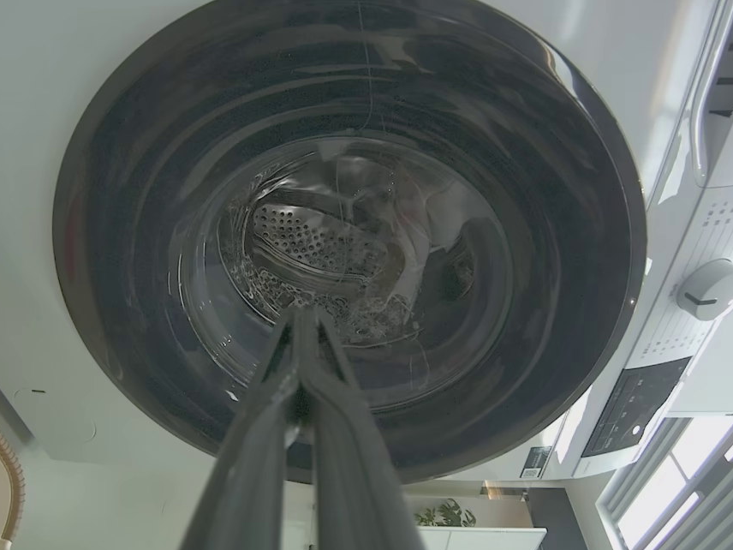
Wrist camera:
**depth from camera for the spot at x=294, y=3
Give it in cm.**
26.0 centimetres

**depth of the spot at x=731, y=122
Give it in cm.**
34.8 centimetres

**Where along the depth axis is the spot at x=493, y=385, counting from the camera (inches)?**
17.0 inches

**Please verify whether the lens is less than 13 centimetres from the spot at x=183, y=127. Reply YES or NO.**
NO

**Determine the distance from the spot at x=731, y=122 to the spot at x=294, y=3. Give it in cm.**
32.9 centimetres

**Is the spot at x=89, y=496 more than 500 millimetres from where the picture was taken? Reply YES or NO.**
YES

